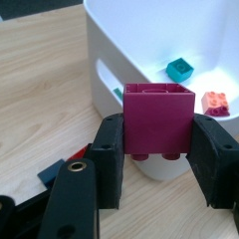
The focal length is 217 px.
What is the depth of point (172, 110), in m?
0.094
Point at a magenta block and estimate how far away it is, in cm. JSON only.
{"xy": [158, 119], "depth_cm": 9.5}
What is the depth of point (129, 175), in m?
0.262
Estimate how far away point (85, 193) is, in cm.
5.6
